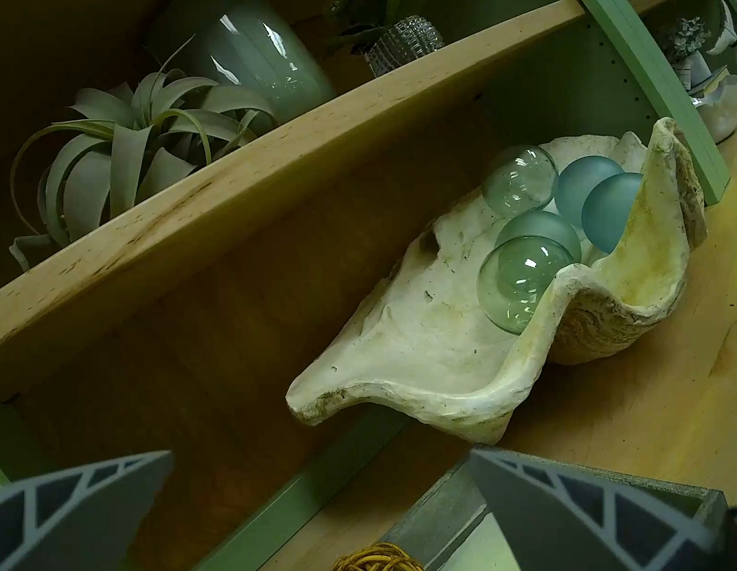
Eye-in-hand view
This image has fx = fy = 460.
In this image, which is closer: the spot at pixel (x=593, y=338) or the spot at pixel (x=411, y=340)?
spot at pixel (x=593, y=338)
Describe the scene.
A large cream clam shell holding clear, green and blue glass-like balls sits on a wooden surface. A spiky, curly-leaved plant and a shiny rounded vessel are on a shelf at the upper left. Two grey gripper fingers show at the bottom of the view.
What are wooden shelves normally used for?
Holding or displaying items
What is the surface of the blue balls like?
Smooth and frosted
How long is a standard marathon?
A standard marathon is about 42.2 kilometres long.
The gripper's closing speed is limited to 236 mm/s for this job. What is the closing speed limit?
The closing speed limit is 236 mm/s.
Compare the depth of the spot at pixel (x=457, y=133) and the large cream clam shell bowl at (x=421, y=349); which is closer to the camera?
large cream clam shell bowl at (x=421, y=349)
